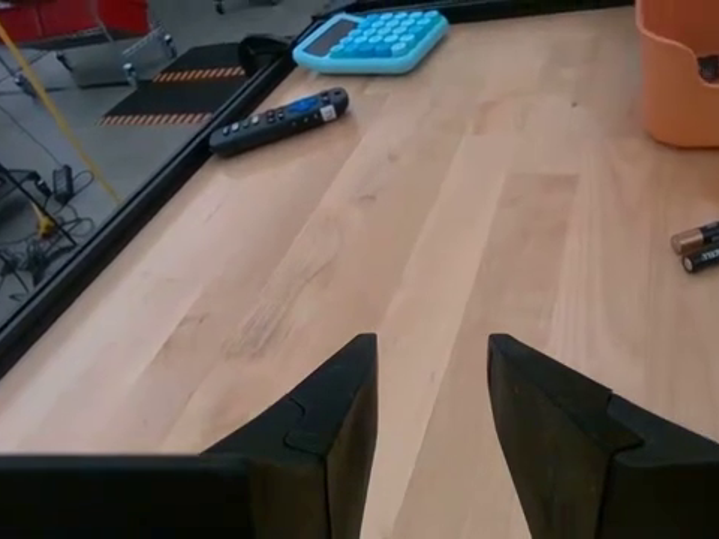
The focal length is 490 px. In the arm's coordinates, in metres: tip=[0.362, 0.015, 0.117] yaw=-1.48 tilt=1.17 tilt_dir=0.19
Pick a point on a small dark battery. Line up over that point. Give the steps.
Small dark battery: at (688, 240)
Going straight down, the gripper lands: below the image
Offset right in the image ≈ 0.128 m
Offset up in the image ≈ 0.136 m
Image right, in the arm's axes = (cos(yaw), sin(yaw)) = (cos(-1.48), sin(-1.48)) = (0.091, -0.996)
Image up, in the arm's axes = (-sin(yaw), cos(yaw)) = (0.996, 0.091)
Move = offset right × image right + offset up × image up = 0.128 × (0.091, -0.996) + 0.136 × (0.996, 0.091) = (0.147, -0.115) m
Goal = tip + move = (0.362, 0.015) + (0.147, -0.115) = (0.509, -0.100) m
Distance to move = √(0.147² + (-0.115)²) = 0.187 m
Lined up to begin with (within 0.02 m)? 0.187 ≥ 0.02, so no
